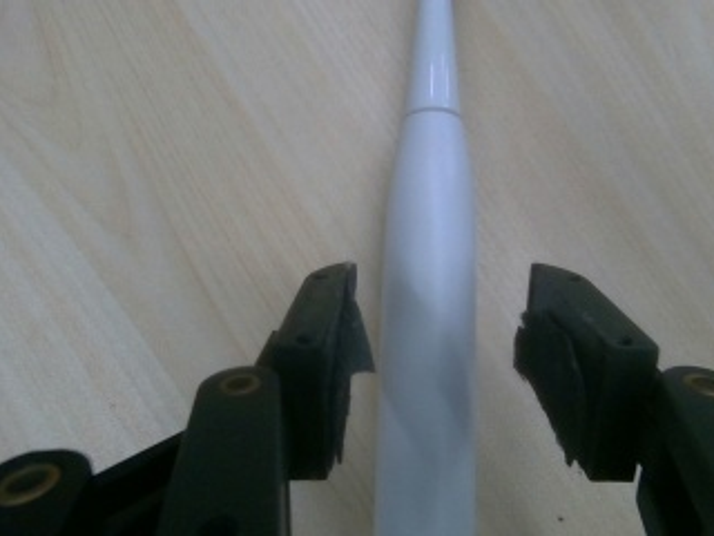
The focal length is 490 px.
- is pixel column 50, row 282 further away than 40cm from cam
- No.
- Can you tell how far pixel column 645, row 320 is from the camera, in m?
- 0.141m.
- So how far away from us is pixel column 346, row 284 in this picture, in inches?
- 3.8in.
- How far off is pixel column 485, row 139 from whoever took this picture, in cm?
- 14.7cm.
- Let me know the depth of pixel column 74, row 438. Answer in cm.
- 14.0cm.
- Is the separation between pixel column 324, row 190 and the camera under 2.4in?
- No.
